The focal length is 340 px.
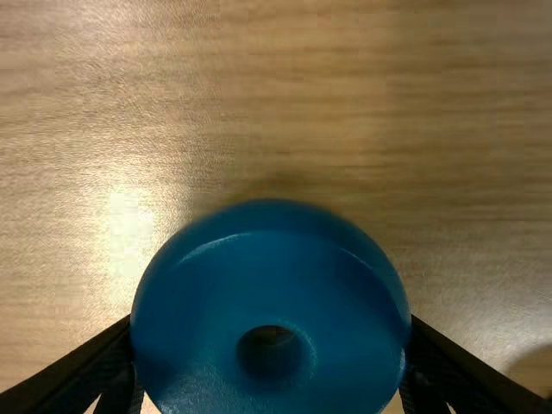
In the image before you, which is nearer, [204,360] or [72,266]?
[204,360]

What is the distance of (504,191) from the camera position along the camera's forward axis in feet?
0.31

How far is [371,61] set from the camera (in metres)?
0.09

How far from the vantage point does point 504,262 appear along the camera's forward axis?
0.329 feet

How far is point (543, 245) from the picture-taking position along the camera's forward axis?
99mm

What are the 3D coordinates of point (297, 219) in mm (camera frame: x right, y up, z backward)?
(6, -2, -72)

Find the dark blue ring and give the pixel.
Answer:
[276, 267]

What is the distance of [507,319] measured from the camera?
0.11 meters

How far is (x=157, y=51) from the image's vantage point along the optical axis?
85mm

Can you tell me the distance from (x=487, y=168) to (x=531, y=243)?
0.03m

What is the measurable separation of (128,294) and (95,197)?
3.2cm

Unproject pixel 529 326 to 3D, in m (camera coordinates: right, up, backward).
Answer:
(0.083, -0.038, -0.106)

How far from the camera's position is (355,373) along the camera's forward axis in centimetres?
7.7

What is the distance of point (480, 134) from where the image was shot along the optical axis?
9.0 cm

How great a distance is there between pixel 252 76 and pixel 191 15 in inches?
0.82

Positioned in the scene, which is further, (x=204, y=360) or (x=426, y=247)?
(x=426, y=247)
